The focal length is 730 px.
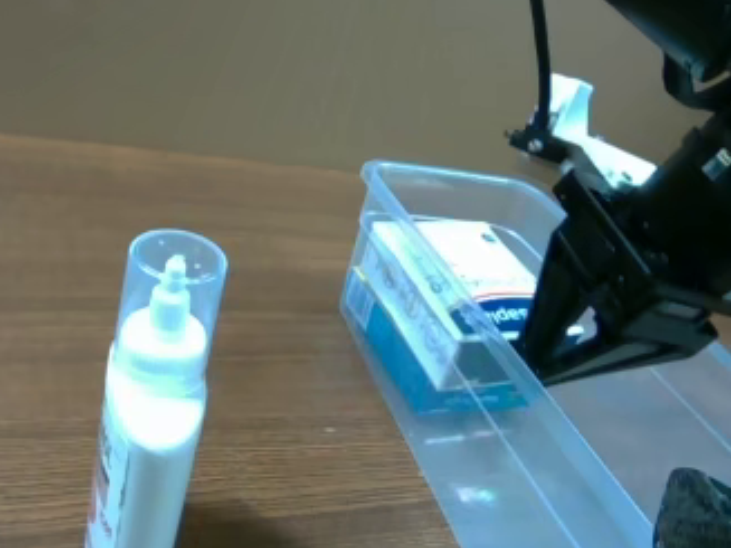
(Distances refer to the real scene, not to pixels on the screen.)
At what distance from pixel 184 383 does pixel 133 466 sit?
2.9cm

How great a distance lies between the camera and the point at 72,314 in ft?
1.29

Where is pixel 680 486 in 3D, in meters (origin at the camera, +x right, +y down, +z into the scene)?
(0.039, 0.026, 0.094)

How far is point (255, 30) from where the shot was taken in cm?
57.6

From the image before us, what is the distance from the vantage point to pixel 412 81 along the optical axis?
0.65 meters

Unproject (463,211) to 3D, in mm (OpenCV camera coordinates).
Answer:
(63, -41, 476)

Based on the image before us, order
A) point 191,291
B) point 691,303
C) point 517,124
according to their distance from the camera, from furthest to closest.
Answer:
point 517,124
point 691,303
point 191,291

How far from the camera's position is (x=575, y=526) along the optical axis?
267 mm

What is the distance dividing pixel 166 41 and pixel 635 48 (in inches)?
17.82

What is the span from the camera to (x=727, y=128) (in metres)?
0.28

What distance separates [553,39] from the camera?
2.234 feet

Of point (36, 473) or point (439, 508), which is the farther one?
point (439, 508)

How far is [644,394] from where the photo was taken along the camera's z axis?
0.40m

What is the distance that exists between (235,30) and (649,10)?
374 mm

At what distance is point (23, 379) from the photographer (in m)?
0.34

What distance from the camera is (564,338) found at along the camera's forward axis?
0.35 metres

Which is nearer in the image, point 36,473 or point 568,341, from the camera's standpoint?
point 36,473

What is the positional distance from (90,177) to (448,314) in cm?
32.4

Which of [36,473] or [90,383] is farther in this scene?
[90,383]

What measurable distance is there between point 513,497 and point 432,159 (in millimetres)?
461

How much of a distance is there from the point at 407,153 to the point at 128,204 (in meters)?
0.29

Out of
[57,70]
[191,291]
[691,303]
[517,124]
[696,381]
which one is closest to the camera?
[191,291]

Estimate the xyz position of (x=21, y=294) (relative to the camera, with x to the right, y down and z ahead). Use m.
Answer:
(-0.193, 0.011, 0.394)
